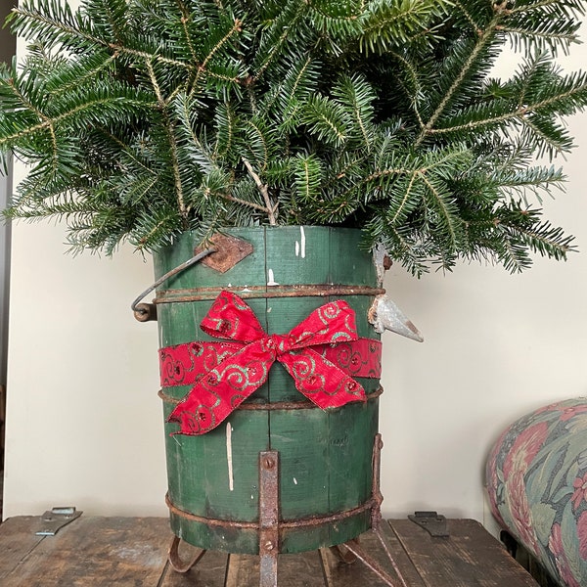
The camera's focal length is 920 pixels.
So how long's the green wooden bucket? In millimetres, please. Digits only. 358
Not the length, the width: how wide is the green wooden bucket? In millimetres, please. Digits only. 237
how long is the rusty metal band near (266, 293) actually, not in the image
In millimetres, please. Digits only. 256
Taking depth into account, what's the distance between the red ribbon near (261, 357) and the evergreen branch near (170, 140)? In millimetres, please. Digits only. 249
